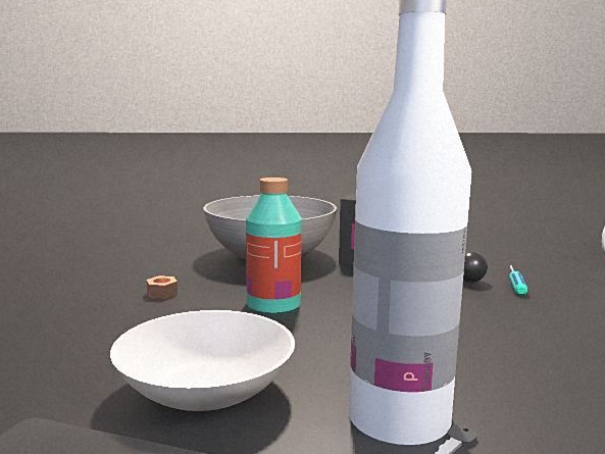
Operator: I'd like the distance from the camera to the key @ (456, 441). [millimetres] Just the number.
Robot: 400
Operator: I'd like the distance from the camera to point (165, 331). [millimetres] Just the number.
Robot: 513
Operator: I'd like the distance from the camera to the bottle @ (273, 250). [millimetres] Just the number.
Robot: 622
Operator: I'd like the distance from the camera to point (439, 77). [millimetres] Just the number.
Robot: 371
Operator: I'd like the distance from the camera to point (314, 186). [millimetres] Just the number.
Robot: 1484
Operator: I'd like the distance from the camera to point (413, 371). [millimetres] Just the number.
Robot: 388
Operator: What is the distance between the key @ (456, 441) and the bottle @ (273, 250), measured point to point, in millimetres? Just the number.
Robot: 287
